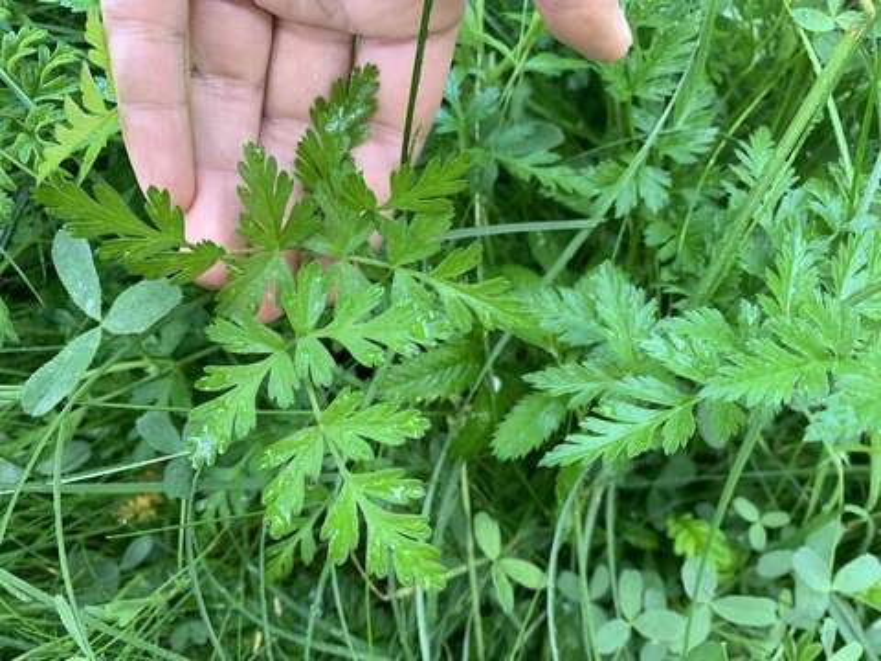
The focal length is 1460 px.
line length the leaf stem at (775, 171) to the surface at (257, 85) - 0.16 m
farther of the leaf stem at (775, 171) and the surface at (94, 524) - The surface at (94, 524)
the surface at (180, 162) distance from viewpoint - 0.42 m
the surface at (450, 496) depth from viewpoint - 0.46 m
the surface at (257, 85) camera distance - 0.44 m
